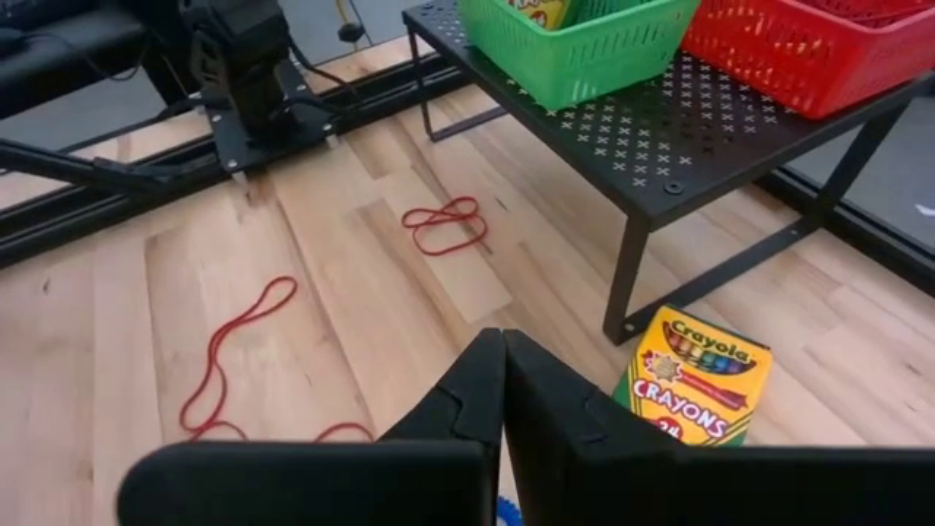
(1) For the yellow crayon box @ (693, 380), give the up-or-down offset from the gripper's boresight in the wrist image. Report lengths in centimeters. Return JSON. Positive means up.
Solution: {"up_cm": -11.2}
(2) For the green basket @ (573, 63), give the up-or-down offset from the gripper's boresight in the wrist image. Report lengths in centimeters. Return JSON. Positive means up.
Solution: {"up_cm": 6.9}
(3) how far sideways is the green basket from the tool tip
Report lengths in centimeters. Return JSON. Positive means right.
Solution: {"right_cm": 5.0}
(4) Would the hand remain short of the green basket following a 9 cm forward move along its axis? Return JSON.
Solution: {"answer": true}
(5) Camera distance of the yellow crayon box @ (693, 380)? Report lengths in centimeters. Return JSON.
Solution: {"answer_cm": 28.9}
